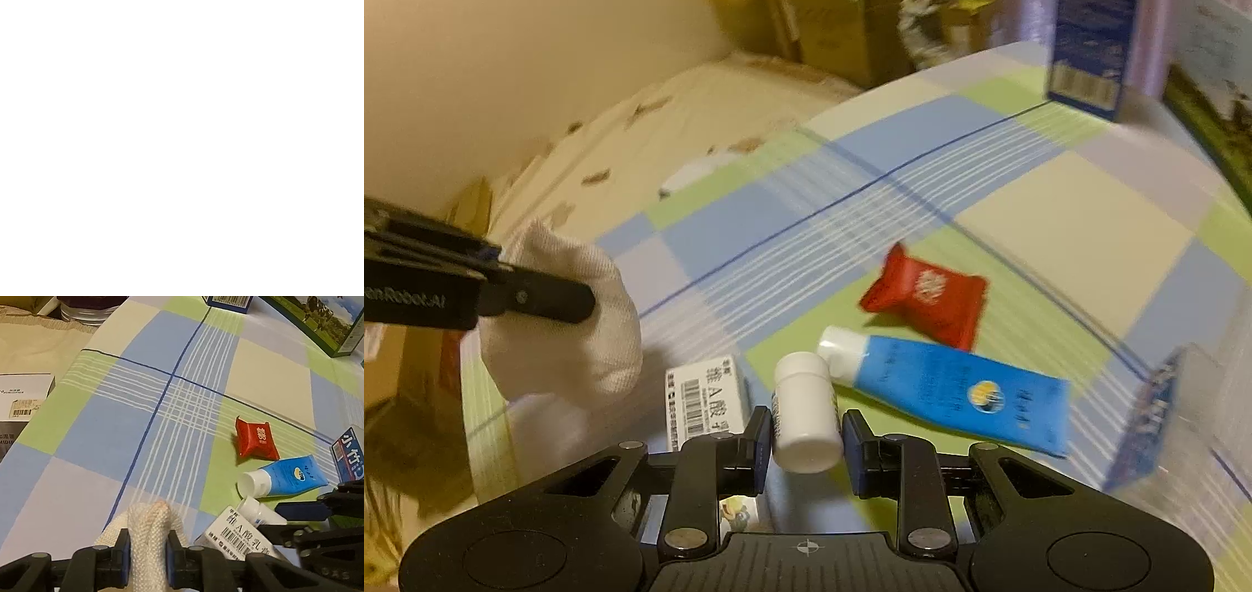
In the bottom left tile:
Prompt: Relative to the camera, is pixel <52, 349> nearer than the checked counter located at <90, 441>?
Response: No.

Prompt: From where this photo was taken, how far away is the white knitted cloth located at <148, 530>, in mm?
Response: 132

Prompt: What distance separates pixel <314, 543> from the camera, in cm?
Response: 17.8

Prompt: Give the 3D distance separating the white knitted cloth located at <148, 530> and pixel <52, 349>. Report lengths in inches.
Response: 30.7

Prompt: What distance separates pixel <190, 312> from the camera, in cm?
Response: 47.6

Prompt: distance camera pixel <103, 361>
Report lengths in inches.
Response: 13.4

